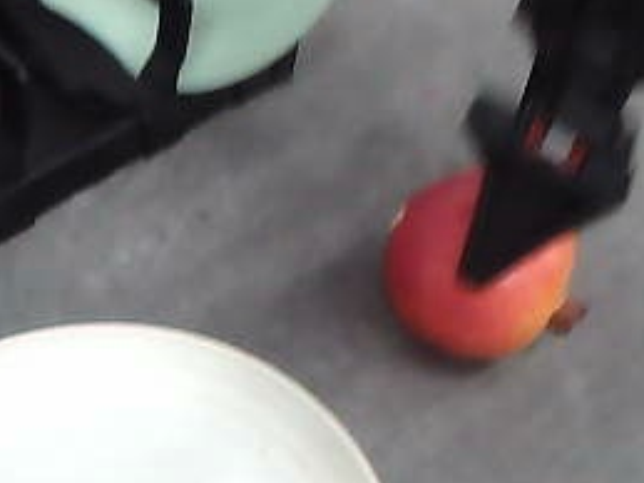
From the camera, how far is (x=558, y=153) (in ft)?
1.31

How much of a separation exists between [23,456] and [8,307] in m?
0.08

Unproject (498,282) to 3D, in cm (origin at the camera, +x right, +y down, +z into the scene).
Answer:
(6.9, 1.6, 43.5)

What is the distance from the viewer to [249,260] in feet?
1.70

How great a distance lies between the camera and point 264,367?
1.474 feet

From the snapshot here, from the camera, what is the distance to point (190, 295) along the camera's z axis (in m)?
0.50

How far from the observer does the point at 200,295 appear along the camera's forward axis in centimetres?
50.0

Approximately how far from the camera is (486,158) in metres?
0.41

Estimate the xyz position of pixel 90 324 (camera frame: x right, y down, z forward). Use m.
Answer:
(-0.092, 0.033, 0.450)

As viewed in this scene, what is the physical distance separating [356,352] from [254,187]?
0.10m

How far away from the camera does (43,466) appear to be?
1.395 feet

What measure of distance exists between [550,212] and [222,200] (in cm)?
18.9

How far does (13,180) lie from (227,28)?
4.98 inches

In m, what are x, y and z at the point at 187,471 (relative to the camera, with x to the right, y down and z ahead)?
(-0.052, 0.089, 0.435)

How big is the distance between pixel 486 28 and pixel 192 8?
0.716 feet

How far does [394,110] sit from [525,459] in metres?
0.22

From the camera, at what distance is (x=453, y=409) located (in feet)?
1.59

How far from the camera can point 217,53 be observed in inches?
21.24
